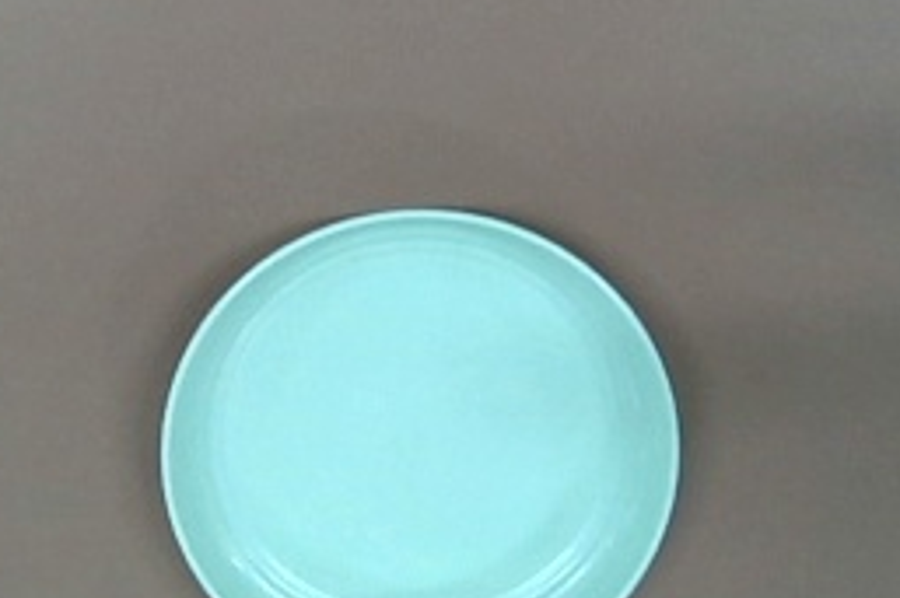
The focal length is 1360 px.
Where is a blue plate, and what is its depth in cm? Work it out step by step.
Position in the image: (421, 442)
Endpoints: (166, 452), (677, 452)
Size in pixels = 677 - 166 = 511 px
True size ≈ 19.6 cm
Distance from the camera = focal length * true size / size in pixels = 1360 * 19.6 / 511 = 52.2 cm
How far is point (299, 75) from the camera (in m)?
0.512
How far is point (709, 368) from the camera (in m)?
0.534
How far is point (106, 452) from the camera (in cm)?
54.5
